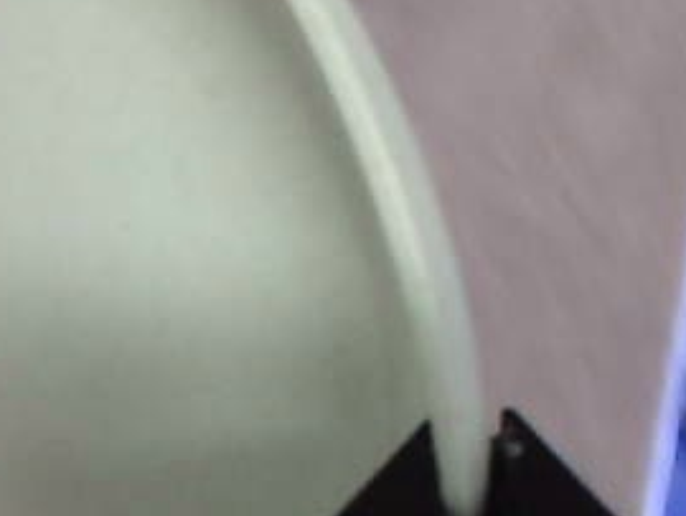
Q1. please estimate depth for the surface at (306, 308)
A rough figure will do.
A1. 15 cm

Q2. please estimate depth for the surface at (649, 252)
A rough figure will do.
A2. 32 cm

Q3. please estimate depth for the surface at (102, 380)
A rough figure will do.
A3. 18 cm

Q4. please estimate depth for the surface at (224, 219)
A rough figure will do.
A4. 16 cm

